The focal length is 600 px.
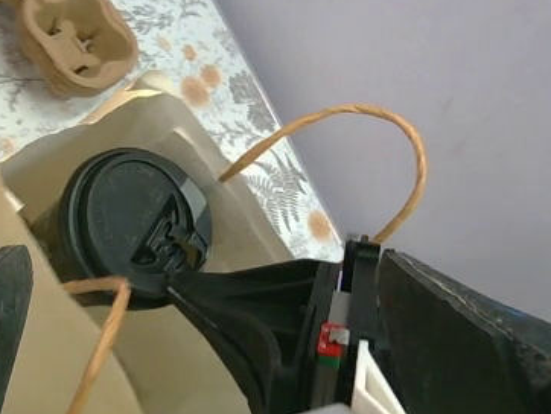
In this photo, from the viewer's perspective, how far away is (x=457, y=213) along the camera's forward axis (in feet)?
2.484

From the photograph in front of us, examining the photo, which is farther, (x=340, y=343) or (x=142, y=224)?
(x=142, y=224)

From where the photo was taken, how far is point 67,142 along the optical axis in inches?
11.32

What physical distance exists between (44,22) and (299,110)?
38.1cm

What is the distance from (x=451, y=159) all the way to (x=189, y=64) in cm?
33.4

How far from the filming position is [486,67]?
0.675 m

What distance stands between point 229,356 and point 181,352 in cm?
18.6

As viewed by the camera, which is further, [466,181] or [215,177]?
[466,181]

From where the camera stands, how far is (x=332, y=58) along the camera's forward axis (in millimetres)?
769

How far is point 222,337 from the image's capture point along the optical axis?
269 mm

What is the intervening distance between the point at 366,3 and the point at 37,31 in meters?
0.393

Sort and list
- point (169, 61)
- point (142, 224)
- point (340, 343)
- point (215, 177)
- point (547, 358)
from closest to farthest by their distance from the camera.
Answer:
point (547, 358) → point (340, 343) → point (142, 224) → point (215, 177) → point (169, 61)

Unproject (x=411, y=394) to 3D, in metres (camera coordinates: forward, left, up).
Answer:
(0.131, -0.029, -0.040)

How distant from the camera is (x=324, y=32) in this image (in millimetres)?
762

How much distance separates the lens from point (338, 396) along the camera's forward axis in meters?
0.202

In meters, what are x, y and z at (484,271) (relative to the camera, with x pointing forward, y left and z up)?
(0.767, -0.256, -0.079)

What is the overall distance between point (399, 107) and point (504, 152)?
0.131 meters

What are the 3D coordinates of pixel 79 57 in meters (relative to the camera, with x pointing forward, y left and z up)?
(0.576, 0.196, 0.150)

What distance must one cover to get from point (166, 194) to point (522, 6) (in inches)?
18.92

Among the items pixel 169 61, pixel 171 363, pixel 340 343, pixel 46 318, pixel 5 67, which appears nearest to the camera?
pixel 340 343

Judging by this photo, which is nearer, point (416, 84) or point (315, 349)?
point (315, 349)

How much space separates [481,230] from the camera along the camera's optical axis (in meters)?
0.748

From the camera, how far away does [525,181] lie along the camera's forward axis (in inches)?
27.46
